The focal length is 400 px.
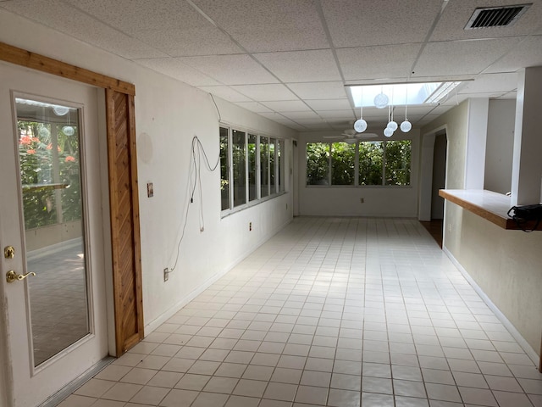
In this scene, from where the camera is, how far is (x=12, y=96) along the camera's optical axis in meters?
2.30

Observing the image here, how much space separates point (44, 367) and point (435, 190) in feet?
33.0

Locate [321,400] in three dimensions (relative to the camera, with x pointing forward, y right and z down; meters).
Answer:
(2.61, 0.33, 1.28)

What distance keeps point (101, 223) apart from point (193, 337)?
51.6 inches

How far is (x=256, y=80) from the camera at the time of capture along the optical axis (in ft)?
13.6

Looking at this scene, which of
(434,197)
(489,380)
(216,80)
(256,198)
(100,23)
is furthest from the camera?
(434,197)

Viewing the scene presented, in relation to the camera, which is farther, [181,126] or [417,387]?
[181,126]

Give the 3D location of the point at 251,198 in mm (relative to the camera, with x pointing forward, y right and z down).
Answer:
(7297, -346, -85)

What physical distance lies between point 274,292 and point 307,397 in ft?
7.22

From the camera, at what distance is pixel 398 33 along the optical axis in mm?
2617

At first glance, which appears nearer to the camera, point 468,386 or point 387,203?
point 468,386

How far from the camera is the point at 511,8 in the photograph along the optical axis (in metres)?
2.19

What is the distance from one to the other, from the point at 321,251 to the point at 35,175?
5154 millimetres

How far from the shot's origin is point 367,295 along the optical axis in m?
4.68

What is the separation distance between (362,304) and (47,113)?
3.46 metres

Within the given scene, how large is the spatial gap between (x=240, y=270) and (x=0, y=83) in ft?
13.3

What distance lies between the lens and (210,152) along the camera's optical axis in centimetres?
507

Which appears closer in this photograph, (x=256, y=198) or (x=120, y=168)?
(x=120, y=168)

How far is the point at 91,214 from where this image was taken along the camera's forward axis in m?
3.01

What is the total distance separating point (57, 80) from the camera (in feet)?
8.69

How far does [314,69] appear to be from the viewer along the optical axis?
361 centimetres

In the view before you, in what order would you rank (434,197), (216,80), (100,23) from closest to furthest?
(100,23), (216,80), (434,197)

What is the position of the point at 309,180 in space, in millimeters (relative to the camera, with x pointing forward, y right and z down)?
(11641, 1116, -674)
